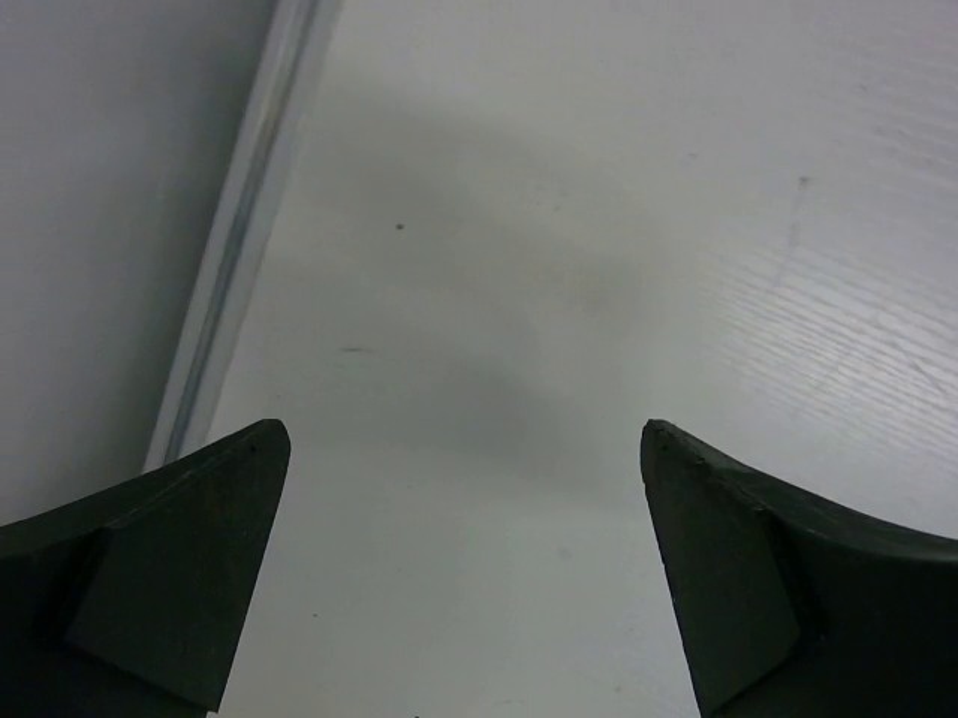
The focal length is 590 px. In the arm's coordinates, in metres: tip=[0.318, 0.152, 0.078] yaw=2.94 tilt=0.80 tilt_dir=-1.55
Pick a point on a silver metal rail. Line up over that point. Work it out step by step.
Silver metal rail: pixel (241, 255)
Going straight down, the gripper lands at: (517, 383)
Gap right in the image ≈ -0.128 m
Gap up in the image ≈ 0.054 m
Image right, in the arm's axes = (cos(yaw), sin(yaw)) = (cos(2.94), sin(2.94)) = (-0.980, 0.200)
Image up, in the arm's axes = (-sin(yaw), cos(yaw)) = (-0.200, -0.980)
Move = gap right × image right + gap up × image up = -0.128 × (-0.980, 0.200) + 0.054 × (-0.200, -0.980) = (0.115, -0.079) m
Goal = tip + move = (0.318, 0.152) + (0.115, -0.079) = (0.433, 0.073) m
Distance to move = √(0.115² + (-0.079)²) = 0.140 m
Already lined up (within 0.02 m)? 0.140 ≥ 0.02, so no
